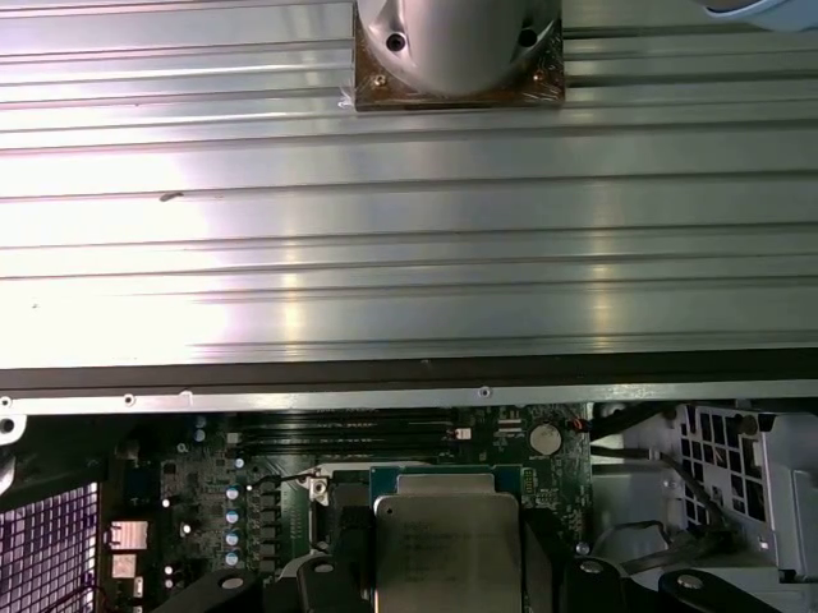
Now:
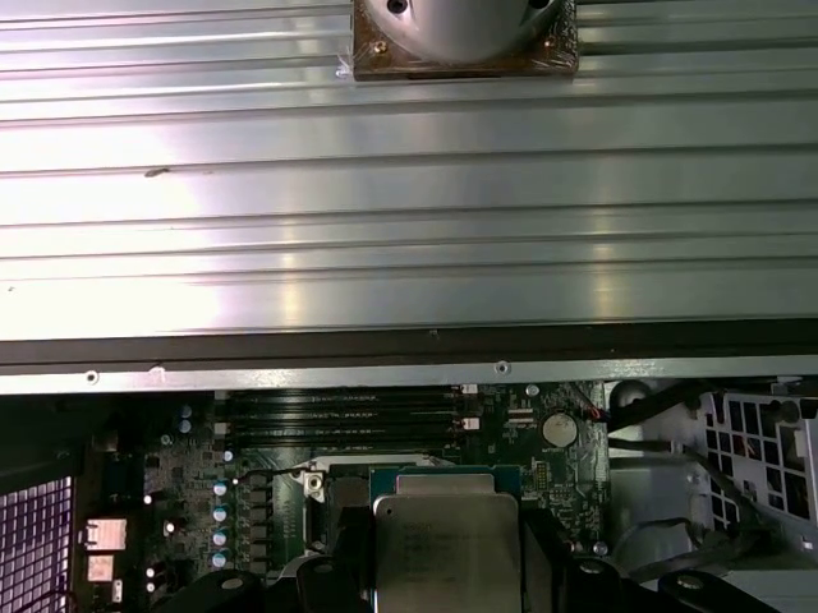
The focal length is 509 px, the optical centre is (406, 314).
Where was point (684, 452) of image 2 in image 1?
[661, 459]
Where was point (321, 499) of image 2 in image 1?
[325, 503]
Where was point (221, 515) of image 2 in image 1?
[234, 517]
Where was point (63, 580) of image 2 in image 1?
[90, 577]
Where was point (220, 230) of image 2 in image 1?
[228, 251]
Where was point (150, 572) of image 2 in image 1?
[168, 570]
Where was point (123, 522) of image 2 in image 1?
[144, 524]
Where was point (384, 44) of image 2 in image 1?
[383, 77]
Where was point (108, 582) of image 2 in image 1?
[130, 579]
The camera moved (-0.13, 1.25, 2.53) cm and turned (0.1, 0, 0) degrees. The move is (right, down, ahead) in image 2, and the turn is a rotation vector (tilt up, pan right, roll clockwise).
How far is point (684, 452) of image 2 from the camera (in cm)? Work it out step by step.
Same point in image 1: (661, 459)
Lens distortion: small
Corrected for the turn = (661, 459) rotated by (-0.1, 0, 0) degrees = (661, 460)
Shift in x = 661 - 684 = -23 px
Pixels from centre = 661 - 406 = 255 px
Depth = (focal length * move right - pixels from centre * move ahead) / shift = (509 * (-0.13) - 255 * 2.53) / (-23) = (-66.17 - 645.15) / (-23) = -711.32 / (-23) = 30.9 cm
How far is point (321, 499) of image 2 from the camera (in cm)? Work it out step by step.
Same point in image 1: (325, 503)
Lens distortion: small
Corrected for the turn = (325, 503) rotated by (-0.1, 0, 0) degrees = (325, 504)
Shift in y = 504 - 499 = 5 px, too small to triangulate
Estimated depth: about 30.4 cm
